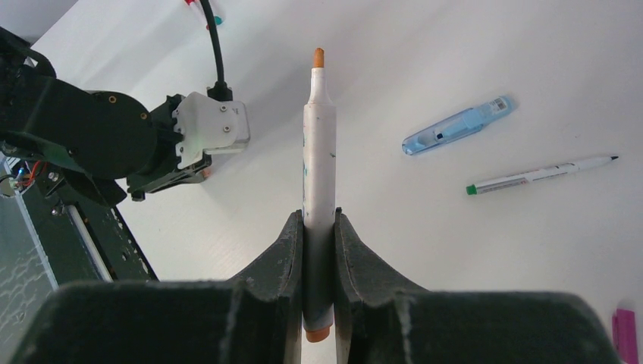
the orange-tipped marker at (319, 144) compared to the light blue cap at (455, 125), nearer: orange-tipped marker
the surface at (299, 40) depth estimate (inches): 17.6
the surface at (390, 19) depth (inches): 16.4
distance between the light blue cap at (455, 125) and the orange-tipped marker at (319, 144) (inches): 10.7
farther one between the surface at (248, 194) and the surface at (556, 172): surface at (248, 194)
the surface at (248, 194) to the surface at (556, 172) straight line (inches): 13.0
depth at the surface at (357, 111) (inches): 15.4
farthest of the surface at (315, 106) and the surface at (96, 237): surface at (96, 237)
